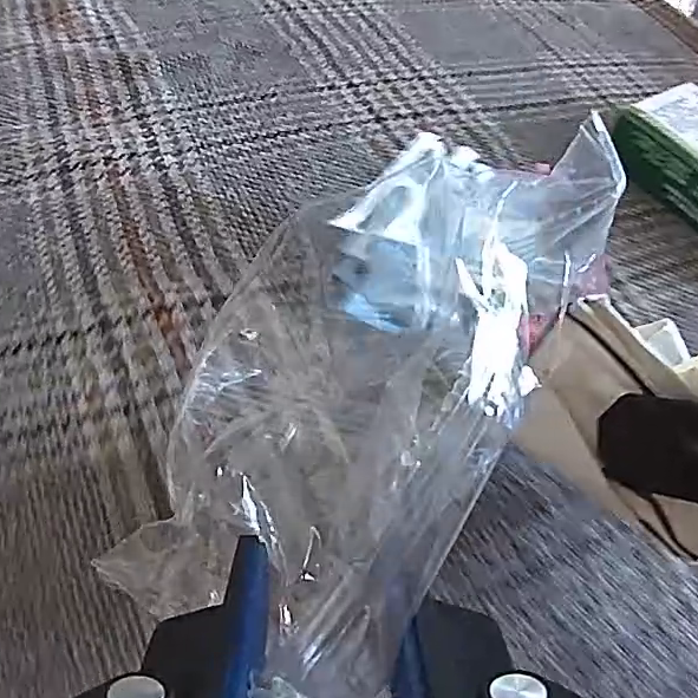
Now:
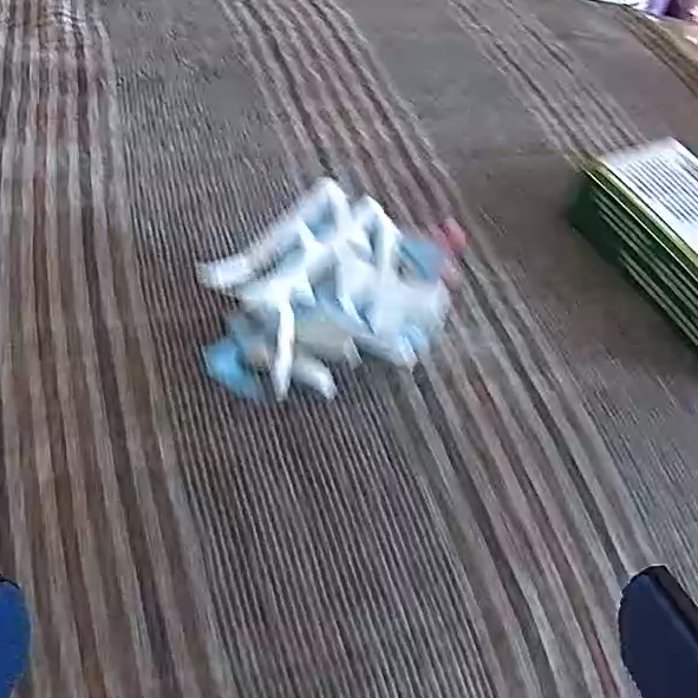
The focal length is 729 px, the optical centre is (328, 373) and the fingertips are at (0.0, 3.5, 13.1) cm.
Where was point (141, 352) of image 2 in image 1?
[261, 309]
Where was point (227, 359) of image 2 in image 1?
[358, 305]
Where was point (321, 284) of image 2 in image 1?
[431, 228]
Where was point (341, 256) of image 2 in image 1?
[446, 201]
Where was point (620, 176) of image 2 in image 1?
[652, 116]
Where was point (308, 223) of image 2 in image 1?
[412, 174]
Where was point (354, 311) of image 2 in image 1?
[464, 249]
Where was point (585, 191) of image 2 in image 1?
[621, 133]
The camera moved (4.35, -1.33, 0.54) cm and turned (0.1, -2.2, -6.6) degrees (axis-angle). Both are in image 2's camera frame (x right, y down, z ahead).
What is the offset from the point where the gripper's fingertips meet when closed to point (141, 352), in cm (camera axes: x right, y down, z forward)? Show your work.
In image 1: (261, 309)
Lens distortion: small
Without the rotation = (261, 309) rotated by (-0.1, 2.2, 6.6) degrees = (297, 305)
Shift in x = 297 − 141 = 156 px
Pixels from centre = 297 − 328 = -31 px
Depth = (focal length × move right − pixels from centre × move ahead) ÷ shift = (729 × 4.35 − (-31) × 0.54) ÷ 156 = (3171.15 − (-16.74)) ÷ 156 = 3187.89 ÷ 156 = 20.4 cm
Right of the camera ≈ -5.4 cm
Down from the camera ≈ -0.6 cm
Offset = (right, down, depth) − fingertips = (-5.4, -0.6, 20.4) − (0.0, 3.5, 13.1) = (-5.4, -4.1, 7.3) cm
If I closed now, would that point be between the fingertips? no
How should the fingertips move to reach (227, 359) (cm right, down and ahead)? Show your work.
In image 1: (358, 305)
Lens distortion: small
Without the rotation = (358, 305) rotated by (-0.1, 2.2, 6.6) degrees = (394, 312)
Shift in x = 394 − 227 = 167 px
Pixels from centre = 394 − 328 = 66 px
Depth = (focal length × move right − pixels from centre × move ahead) ÷ shift = (729 × 4.35 − 66 × 0.54) ÷ 167 = (3171.15 − 35.64) ÷ 167 = 3135.51 ÷ 167 = 18.8 cm
Right of the camera = (x − centre x) × depth ÷ focal length = (227 − 328) × 18.8 ÷ 729 = -2.6 cm
Down from the camera = (y − centre y) × depth ÷ focal length = (359 − 373) × 18.8 ÷ 729 = -0.4 cm
Offset = (right, down, depth) − fingertips = (-2.6, -0.4, 18.8) − (0.0, 3.5, 13.1) = (-2.6, -3.9, 5.7) cm
If I closed now, would that point be between the fingertips? no
